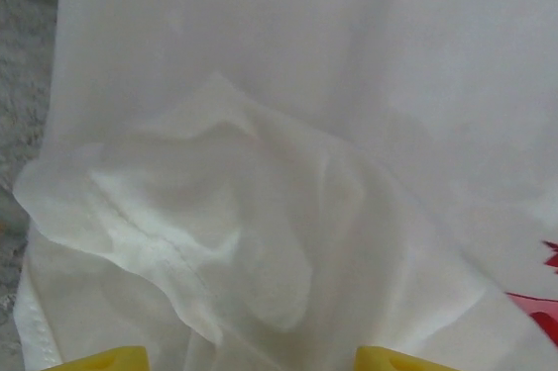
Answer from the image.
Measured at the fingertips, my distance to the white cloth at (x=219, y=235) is 0.041m.
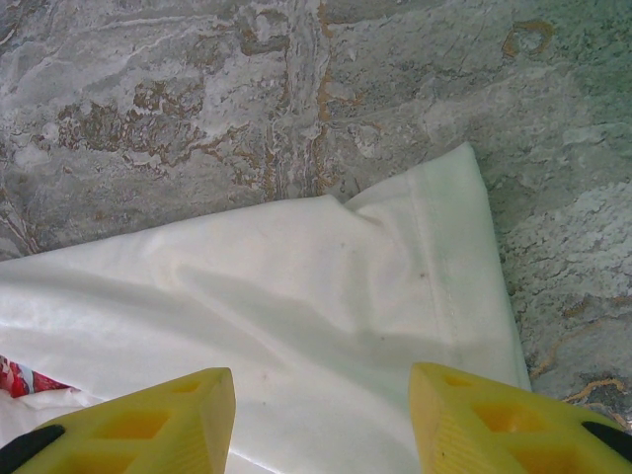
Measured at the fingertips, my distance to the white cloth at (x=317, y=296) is 0.068m.
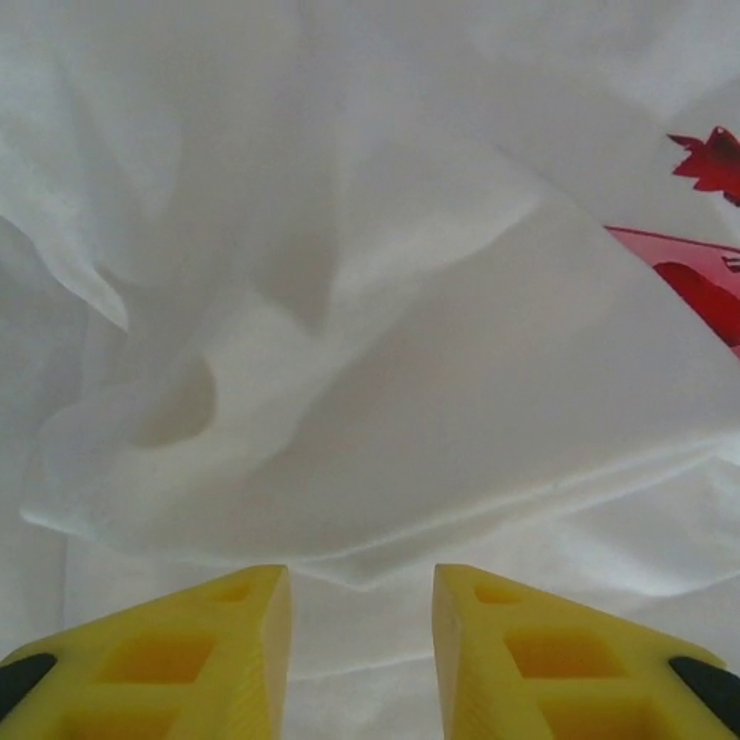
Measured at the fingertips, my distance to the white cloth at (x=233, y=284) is 0.067m.
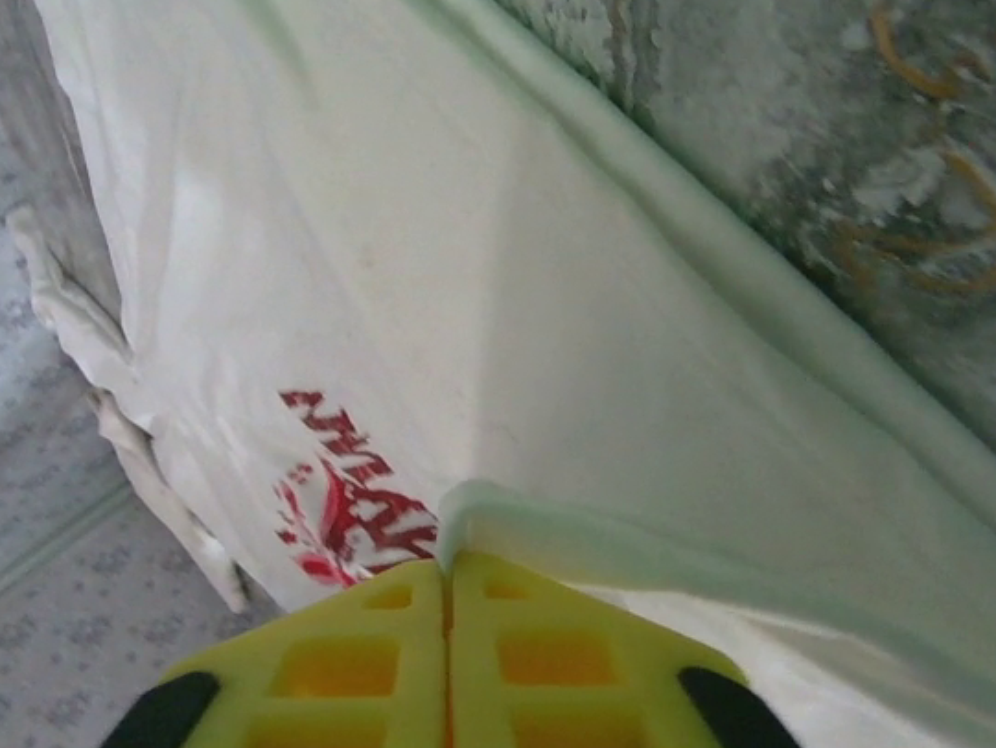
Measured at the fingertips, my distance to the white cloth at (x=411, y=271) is 0.104m.
